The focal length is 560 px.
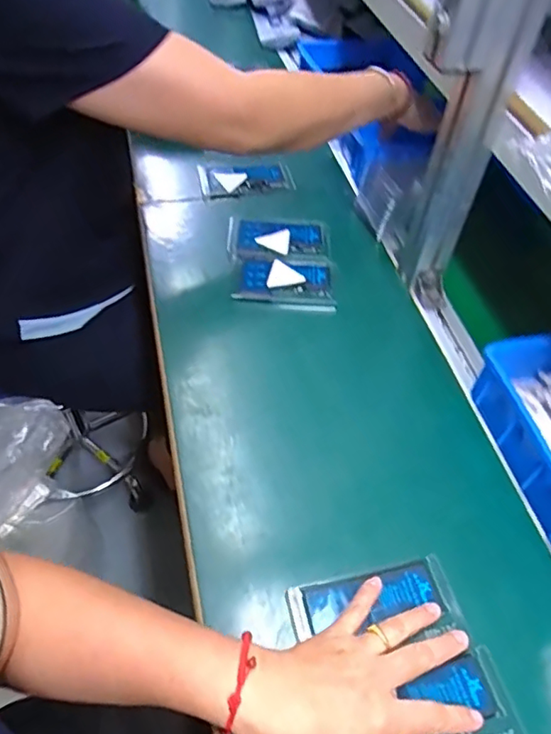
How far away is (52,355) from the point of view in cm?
77.6

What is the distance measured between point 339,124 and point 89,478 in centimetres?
87.4

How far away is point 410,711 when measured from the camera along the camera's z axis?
1.169 ft

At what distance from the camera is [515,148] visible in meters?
0.36

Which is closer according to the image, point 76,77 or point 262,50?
point 76,77

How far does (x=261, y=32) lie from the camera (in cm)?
101.3

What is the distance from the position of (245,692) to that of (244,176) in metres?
0.62

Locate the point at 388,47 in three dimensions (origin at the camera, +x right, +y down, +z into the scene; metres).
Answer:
(0.186, -0.524, 0.917)

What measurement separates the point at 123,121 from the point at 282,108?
0.544ft

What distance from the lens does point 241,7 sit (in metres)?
1.10

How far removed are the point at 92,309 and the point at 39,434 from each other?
209 mm

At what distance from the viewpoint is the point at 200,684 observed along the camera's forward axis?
0.35m

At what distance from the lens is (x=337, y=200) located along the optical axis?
29.71 inches

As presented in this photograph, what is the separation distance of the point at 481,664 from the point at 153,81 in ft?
1.87

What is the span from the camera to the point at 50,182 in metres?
0.64

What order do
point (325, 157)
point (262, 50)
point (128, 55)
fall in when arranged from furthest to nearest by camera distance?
point (262, 50) > point (325, 157) > point (128, 55)

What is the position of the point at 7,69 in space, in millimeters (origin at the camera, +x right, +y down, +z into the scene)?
(-252, -281, 526)

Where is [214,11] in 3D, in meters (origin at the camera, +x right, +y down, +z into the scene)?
(-0.119, -0.701, 1.098)

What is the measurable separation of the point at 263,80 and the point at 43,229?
31.2cm

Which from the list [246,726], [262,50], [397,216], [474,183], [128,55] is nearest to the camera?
[246,726]

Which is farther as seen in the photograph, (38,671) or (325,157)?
(325,157)

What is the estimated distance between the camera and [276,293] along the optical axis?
2.091ft
